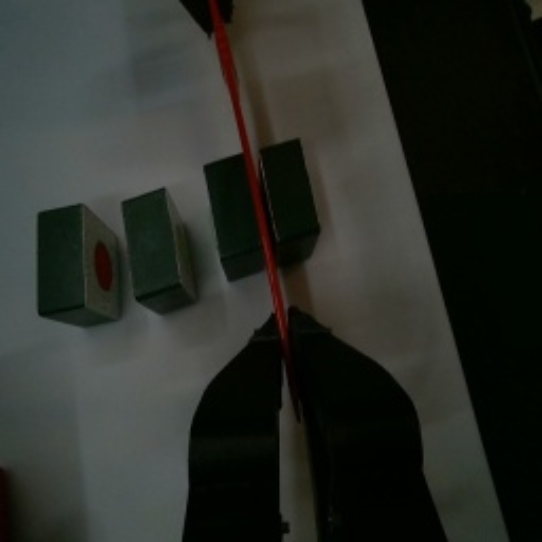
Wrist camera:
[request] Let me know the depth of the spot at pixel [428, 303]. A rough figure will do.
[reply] Approximately 16 centimeters.
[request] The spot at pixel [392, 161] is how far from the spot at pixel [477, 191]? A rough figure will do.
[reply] Approximately 5 centimeters.
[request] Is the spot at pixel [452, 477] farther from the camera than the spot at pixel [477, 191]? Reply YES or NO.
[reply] NO.
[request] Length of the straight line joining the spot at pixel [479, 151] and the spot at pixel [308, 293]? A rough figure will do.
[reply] Approximately 11 centimeters.
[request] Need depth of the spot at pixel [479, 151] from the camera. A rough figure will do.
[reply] Approximately 18 centimeters.
